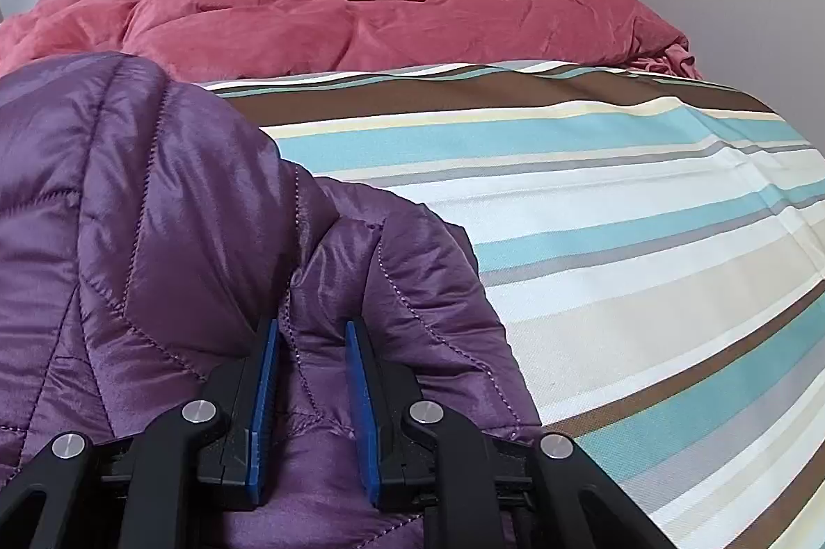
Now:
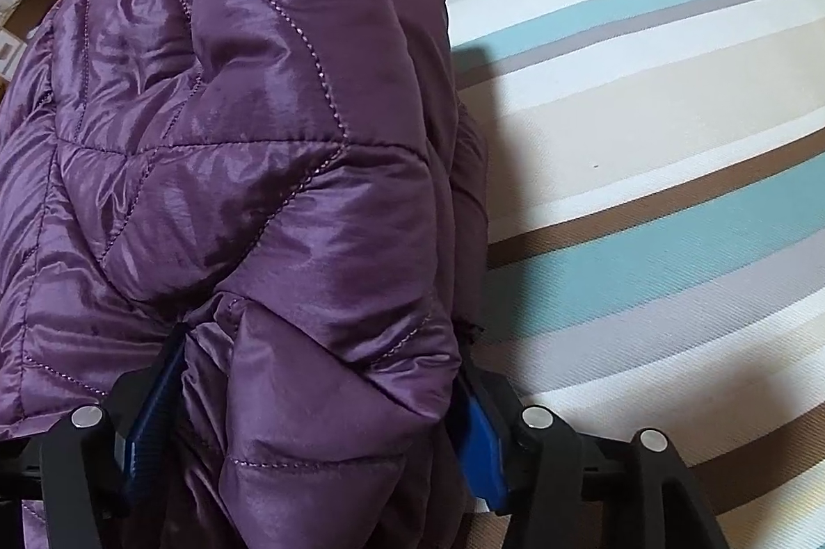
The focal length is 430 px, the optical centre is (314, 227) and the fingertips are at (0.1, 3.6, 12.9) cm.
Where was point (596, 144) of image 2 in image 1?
[555, 364]
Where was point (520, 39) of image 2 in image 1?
[491, 258]
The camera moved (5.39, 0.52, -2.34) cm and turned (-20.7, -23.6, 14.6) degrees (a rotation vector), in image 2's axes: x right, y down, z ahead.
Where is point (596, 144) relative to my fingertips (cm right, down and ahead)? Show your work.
Match in image 1: (555, 364)
Lens distortion: large, but it has little effect on this depth
Corrected for the turn = (555, 364) rotated by (20.7, 23.6, -14.6) degrees = (887, 107)
Disparity in x = 887 - 596 = 291 px
Pixels from centre = 887 - 314 = 573 px
Depth = (focal length · move right - pixels from centre · move ahead) / disparity = (430 · 5.39 - 573 · (-2.34)) / 291 = (2317.7 - (-1340.82)) / 291 = 3658.52 / 291 = 12.6 cm
Right of the camera ≈ 10.0 cm
Down from the camera ≈ -2.9 cm
Offset = (right, down, depth) - fingertips = (10.0, -2.9, 12.6) - (0.1, 3.6, 12.9) = (9.9, -6.5, -0.3) cm
Between the fingers? no
